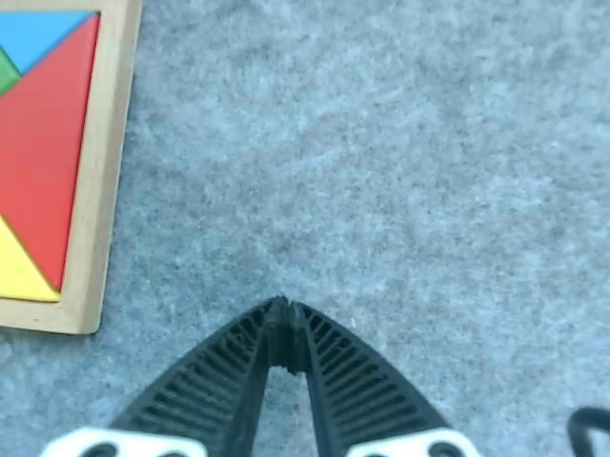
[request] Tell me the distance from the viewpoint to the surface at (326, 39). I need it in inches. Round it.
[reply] 6 in
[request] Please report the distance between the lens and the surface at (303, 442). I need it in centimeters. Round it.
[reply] 13 cm
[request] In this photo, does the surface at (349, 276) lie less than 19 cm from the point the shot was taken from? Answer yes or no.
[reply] Yes
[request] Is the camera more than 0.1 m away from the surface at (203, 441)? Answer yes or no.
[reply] No
